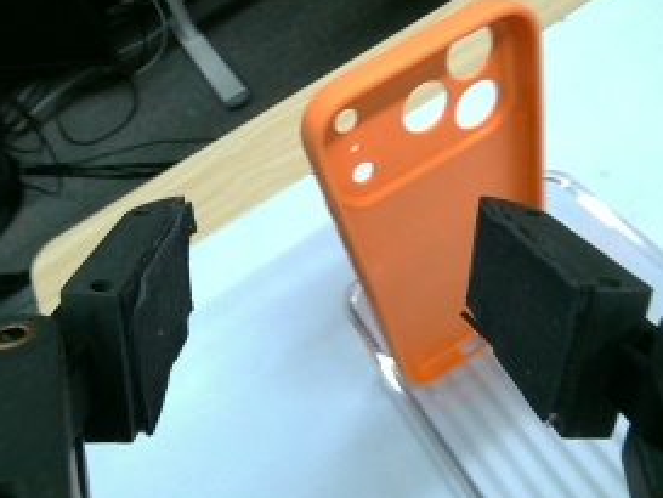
Tell which is farther away: the spot at pixel x=273, y=489 or the spot at pixel x=127, y=59.
Answer:
the spot at pixel x=127, y=59
Given the spot at pixel x=499, y=61 and the spot at pixel x=501, y=402, return the one closer to the camera.
Answer:
the spot at pixel x=499, y=61
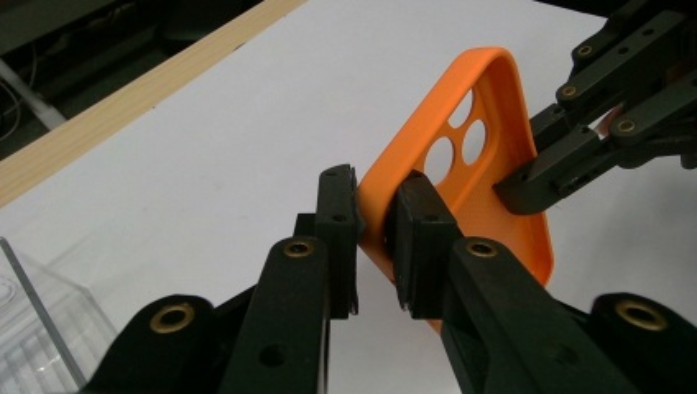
Tell which is farther away: the spot at pixel x=393, y=163 or the spot at pixel x=673, y=202.
Answer:
the spot at pixel x=673, y=202
Given the spot at pixel x=38, y=332 and the spot at pixel x=22, y=17, return the one closer to the camera.
Answer:
the spot at pixel x=38, y=332
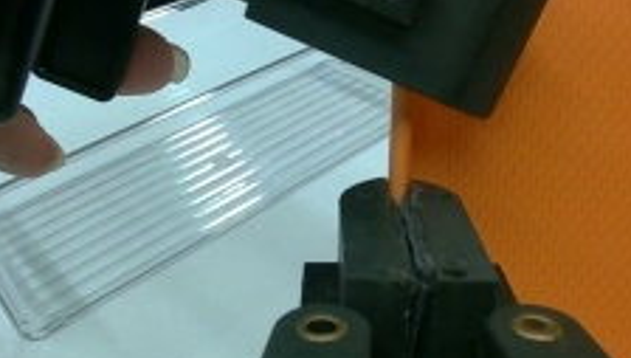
Given the spot at pixel x=209, y=29 and the spot at pixel x=567, y=105, return the one closer to the camera.
Answer:
the spot at pixel x=567, y=105
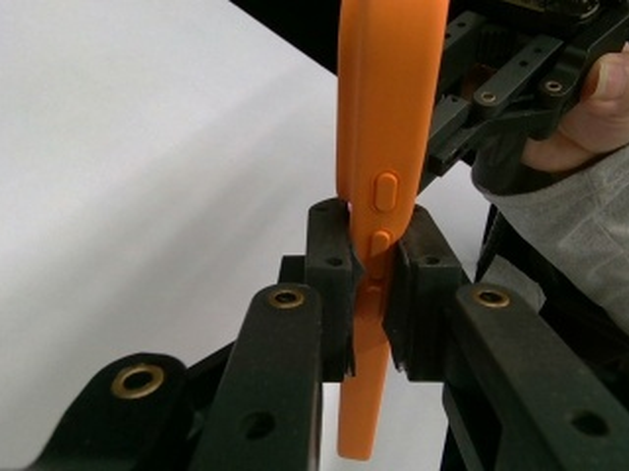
Given the spot at pixel x=136, y=254 and the spot at pixel x=215, y=385, return the one closer to the camera.
Answer:
the spot at pixel x=215, y=385
